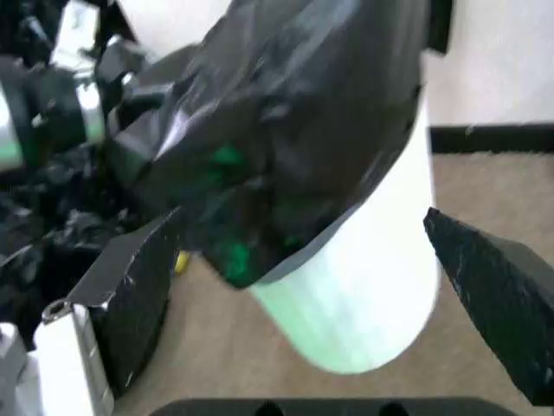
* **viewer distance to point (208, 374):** 52.2 cm
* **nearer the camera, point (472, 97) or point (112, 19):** point (472, 97)
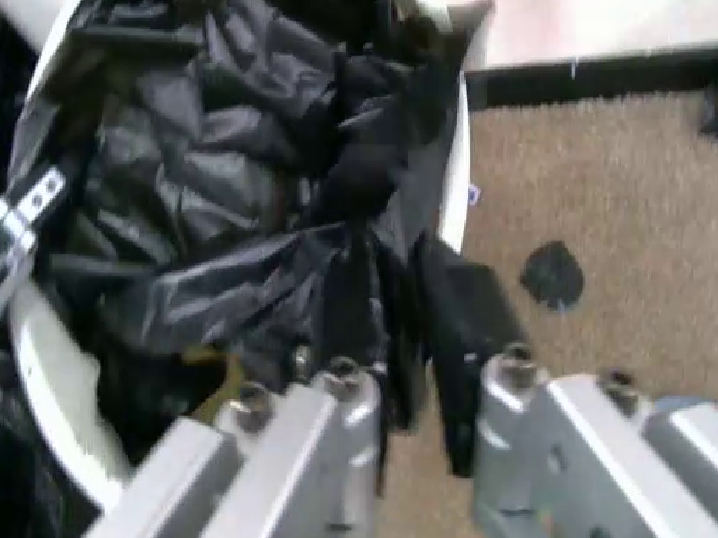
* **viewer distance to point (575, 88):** 57.4 cm
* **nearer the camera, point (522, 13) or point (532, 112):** point (522, 13)
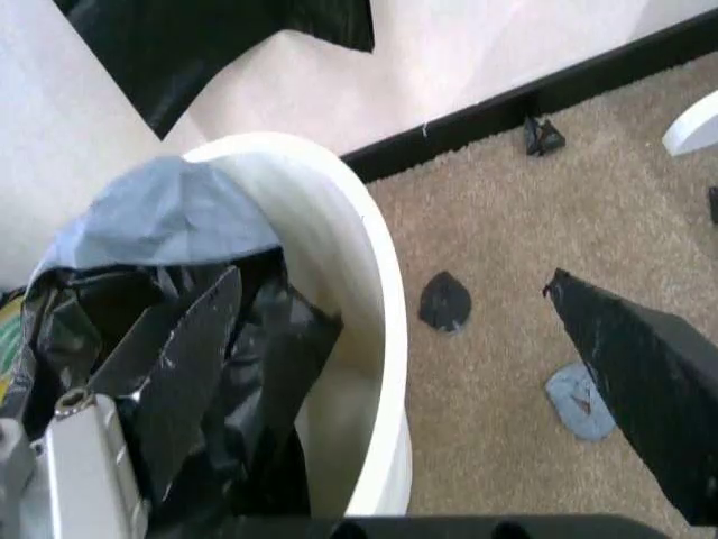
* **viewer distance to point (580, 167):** 49.3 cm
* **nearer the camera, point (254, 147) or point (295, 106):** point (254, 147)
